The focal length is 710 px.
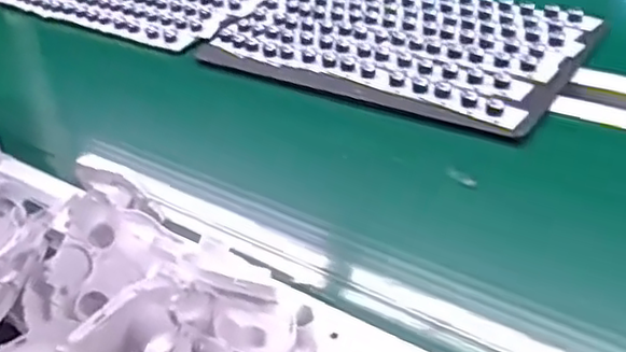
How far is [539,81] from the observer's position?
878 mm

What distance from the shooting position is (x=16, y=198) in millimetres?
702

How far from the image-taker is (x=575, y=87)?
2.926 ft

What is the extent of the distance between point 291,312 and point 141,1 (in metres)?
0.780

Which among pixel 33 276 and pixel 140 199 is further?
pixel 140 199

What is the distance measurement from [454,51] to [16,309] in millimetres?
641

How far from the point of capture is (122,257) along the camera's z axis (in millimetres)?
602

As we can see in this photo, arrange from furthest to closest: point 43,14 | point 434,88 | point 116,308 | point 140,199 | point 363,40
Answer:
point 43,14 → point 363,40 → point 434,88 → point 140,199 → point 116,308

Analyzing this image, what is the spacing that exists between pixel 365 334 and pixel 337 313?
2.8 centimetres

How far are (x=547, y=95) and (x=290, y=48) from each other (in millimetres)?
341

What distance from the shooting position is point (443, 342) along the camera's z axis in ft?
1.908

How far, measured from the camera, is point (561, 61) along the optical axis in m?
0.912

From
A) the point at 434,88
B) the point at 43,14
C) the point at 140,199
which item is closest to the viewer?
the point at 140,199

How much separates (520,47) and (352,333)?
0.528 m

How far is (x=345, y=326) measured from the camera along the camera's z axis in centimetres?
58.1

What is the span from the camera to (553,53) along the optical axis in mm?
928

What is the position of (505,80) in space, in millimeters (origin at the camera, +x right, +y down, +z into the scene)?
(233, -117, 877)

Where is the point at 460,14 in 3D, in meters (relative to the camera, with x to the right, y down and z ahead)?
(0.214, -0.236, 1.041)

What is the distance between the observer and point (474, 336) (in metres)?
0.590

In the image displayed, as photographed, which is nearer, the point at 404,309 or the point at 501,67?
the point at 404,309

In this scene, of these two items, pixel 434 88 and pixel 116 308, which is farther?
pixel 434 88

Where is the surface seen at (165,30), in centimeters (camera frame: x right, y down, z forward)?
(-22.8, -22.5, 106.9)

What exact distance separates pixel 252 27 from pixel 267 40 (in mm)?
58
